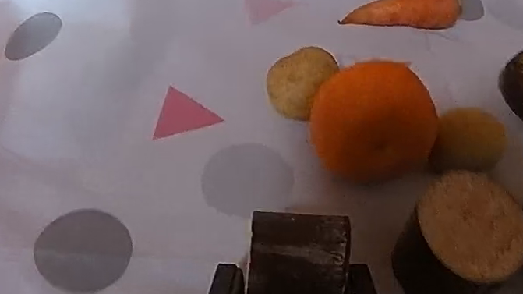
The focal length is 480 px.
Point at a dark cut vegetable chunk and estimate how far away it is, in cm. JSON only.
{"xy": [298, 271], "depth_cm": 10.6}
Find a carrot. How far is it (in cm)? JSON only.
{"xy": [405, 8], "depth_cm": 21.4}
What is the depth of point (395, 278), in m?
0.136
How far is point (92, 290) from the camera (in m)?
0.124
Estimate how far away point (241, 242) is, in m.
0.140
